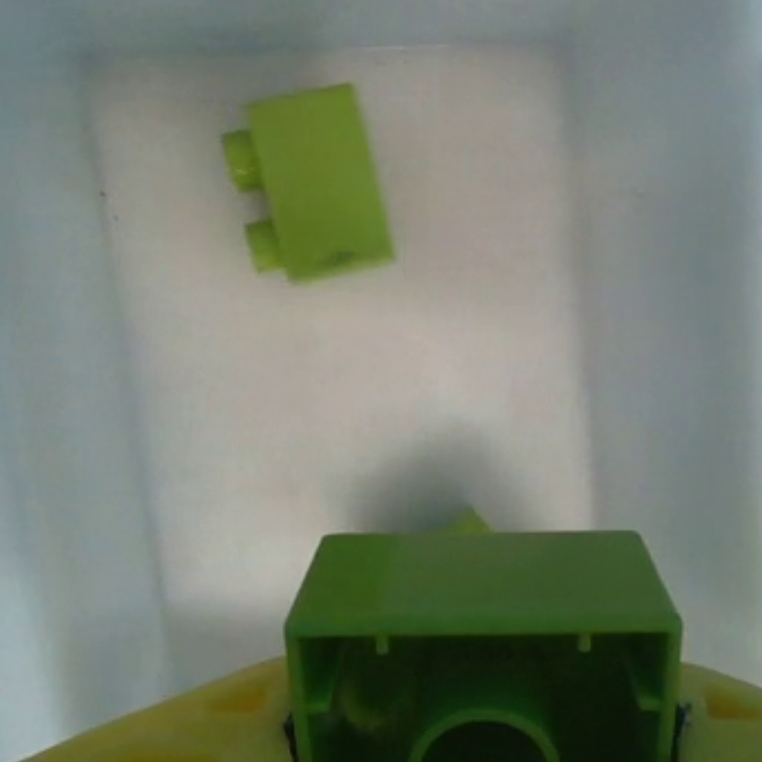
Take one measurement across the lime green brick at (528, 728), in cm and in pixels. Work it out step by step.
Actual size ≈ 3.1 cm
Edges: (295, 728), (676, 728)
Size in the image = 676 − 295 = 381 px
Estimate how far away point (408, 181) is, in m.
0.184
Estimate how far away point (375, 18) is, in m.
0.161
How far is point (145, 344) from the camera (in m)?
0.178
